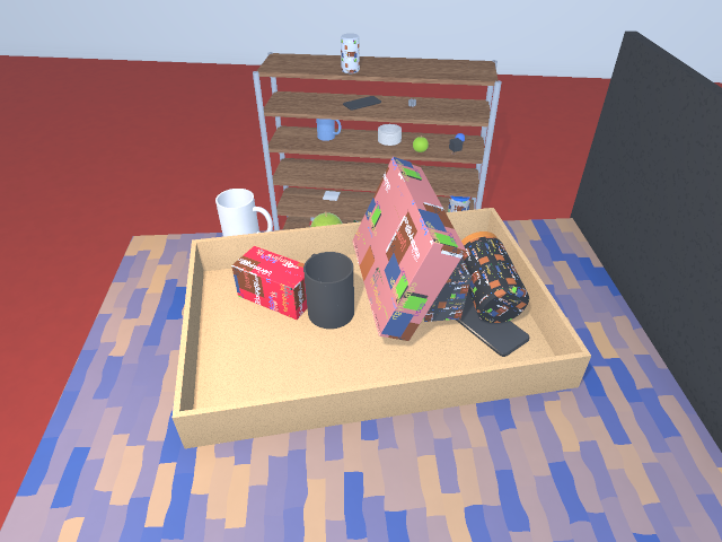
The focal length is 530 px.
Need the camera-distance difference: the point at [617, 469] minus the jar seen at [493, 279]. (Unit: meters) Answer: -0.151 m.
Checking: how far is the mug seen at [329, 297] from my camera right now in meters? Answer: 0.881 m.
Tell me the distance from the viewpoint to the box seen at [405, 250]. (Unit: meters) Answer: 0.820 m.
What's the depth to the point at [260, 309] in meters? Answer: 0.967 m.
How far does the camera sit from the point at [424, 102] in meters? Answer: 2.101 m.
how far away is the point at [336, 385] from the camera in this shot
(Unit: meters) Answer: 0.836 m.
